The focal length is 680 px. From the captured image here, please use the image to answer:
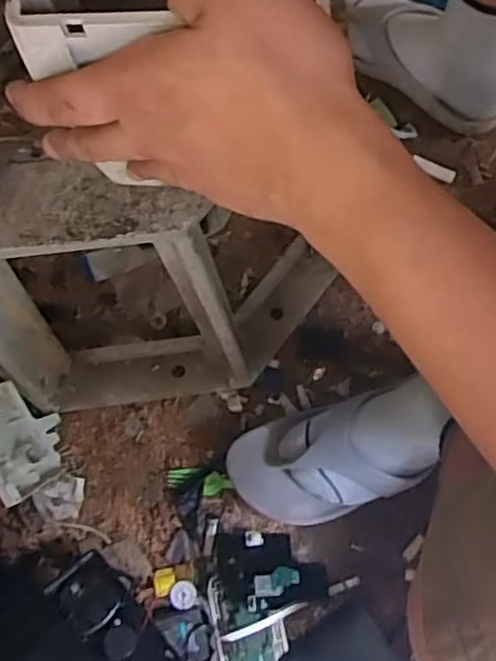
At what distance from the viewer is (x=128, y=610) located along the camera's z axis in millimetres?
647

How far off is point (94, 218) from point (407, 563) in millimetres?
488

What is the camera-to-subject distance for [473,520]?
26.5cm

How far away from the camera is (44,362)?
0.639 metres

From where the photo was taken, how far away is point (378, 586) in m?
0.681

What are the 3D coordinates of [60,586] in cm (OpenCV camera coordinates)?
(-16.8, 23.0, 63.3)

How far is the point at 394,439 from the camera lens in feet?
2.056

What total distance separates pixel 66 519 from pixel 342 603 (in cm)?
28.8

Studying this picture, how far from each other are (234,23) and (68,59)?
8.2 centimetres

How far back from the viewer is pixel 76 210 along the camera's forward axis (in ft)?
1.285

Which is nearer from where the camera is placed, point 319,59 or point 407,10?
point 319,59

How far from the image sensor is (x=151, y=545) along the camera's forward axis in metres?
0.706

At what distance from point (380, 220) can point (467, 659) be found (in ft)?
0.507

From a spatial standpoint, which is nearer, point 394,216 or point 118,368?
point 394,216

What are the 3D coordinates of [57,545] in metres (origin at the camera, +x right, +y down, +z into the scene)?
(-0.189, 0.213, 0.698)

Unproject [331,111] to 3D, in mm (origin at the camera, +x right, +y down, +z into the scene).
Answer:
(27, -70, 211)

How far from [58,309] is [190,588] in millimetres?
323

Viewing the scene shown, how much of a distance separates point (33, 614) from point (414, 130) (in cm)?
62.8

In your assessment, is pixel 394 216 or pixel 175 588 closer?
pixel 394 216

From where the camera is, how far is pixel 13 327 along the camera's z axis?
0.549 meters

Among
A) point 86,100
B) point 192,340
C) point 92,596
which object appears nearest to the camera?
point 86,100

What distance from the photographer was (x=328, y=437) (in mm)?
639

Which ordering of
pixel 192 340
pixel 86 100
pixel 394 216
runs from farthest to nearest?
pixel 192 340, pixel 86 100, pixel 394 216
